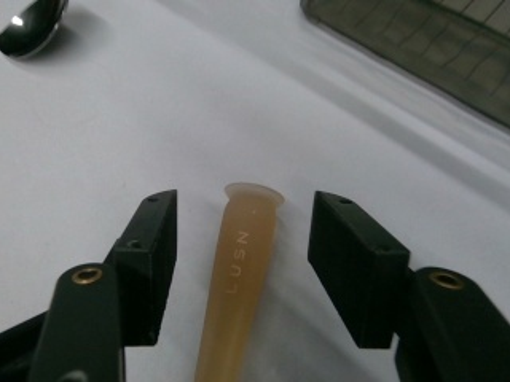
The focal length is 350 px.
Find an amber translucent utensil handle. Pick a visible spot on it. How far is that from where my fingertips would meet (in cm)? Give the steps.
Where the fingertips would meet: at (237, 211), depth ≈ 11.2 cm
Amber translucent utensil handle: at (235, 287), depth ≈ 10.6 cm
Ahead = object depth - fingertip depth = 10.6 - 11.2 = -0.6 cm
Right of the fingertips ≈ -0.1 cm
Down from the fingertips ≈ 2.3 cm
Total distance = √(ahead² + right² + down²) = √((-0.6)² + (-0.1)² + 2.3²) = 2.4 cm
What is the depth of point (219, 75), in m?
0.155
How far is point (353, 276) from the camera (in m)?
0.074
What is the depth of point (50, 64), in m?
0.169
